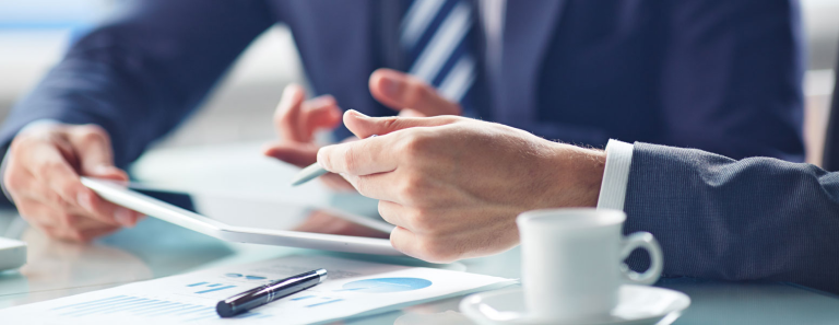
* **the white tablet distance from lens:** 71.8 centimetres
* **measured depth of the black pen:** 53.0 centimetres
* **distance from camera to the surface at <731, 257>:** 57.6 centimetres
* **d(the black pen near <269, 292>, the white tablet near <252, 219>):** 19.5 centimetres
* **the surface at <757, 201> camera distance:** 57.3 centimetres
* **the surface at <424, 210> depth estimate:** 56.2 centimetres
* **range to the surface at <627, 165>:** 57.7 centimetres
